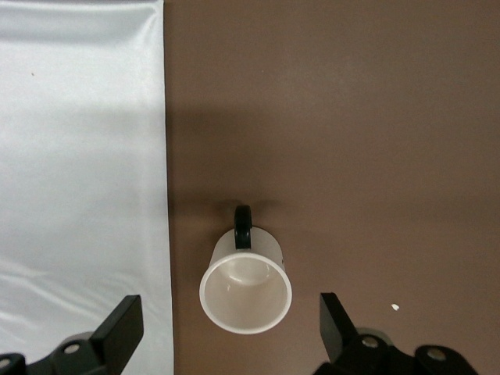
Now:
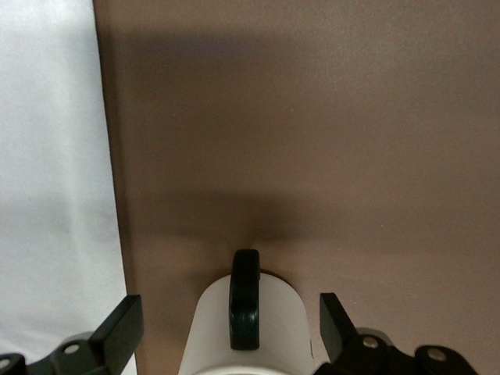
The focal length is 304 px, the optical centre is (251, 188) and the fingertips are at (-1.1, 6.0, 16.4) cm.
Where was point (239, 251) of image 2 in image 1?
[238, 206]
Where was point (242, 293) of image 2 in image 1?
[242, 221]
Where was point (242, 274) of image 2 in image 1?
[241, 215]
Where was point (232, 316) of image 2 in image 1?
[236, 234]
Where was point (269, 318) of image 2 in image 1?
[257, 242]
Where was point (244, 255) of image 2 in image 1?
[241, 208]
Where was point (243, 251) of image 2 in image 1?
[240, 206]
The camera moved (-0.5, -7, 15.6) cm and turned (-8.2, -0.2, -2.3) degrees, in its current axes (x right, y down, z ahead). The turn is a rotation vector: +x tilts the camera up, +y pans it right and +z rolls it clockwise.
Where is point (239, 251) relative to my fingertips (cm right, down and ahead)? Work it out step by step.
Same point in image 1: (238, 206)
Lens distortion: small
With the camera's turn undone = (238, 206) rotated by (8.2, 0.2, 2.3) degrees = (239, 162)
Parallax in y = 162 − 251 = -89 px
Pixels from centre = 162 − 188 = -26 px
Depth = (focal length × move down − pixels from centre × move ahead) / parallax = (304 × (-7) − (-26) × 15.6) / (-89) = (-2128 − (-405.6)) / (-89) = -1722.4 / (-89) = 19.4 cm
Right of the camera = (x − centre x) × depth / focal length = (239 − 251) × 19.4 / 304 = -0.8 cm
Down from the camera = (y − centre y) × depth / focal length = (251 − 188) × 19.4 / 304 = 4.0 cm
Offset = (right, down, depth) − fingertips = (-0.8, 4.0, 19.4) − (-1.1, 6.0, 16.4) = (0.3, -2.0, 3.0) cm
Between the fingers? no
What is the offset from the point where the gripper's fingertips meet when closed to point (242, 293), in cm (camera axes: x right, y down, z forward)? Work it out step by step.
Same point in image 1: (242, 221)
Lens distortion: small
With the camera's turn undone = (242, 221) rotated by (8.2, 0.2, 2.3) degrees = (243, 177)
Parallax in y = 177 − 293 = -116 px
Pixels from centre = 177 − 188 = -11 px
Depth = (focal length × move down − pixels from centre × move ahead) / parallax = (304 × (-7) − (-11) × 15.6) / (-116) = (-2128 − (-171.6)) / (-116) = -1956.4 / (-116) = 16.9 cm
Right of the camera = (x − centre x) × depth / focal length = (242 − 251) × 16.9 / 304 = -0.5 cm
Down from the camera = (y − centre y) × depth / focal length = (293 − 188) × 16.9 / 304 = 5.8 cm
Offset = (right, down, depth) − fingertips = (-0.5, 5.8, 16.9) − (-1.1, 6.0, 16.4) = (0.6, -0.2, 0.5) cm
Between the fingers? maybe
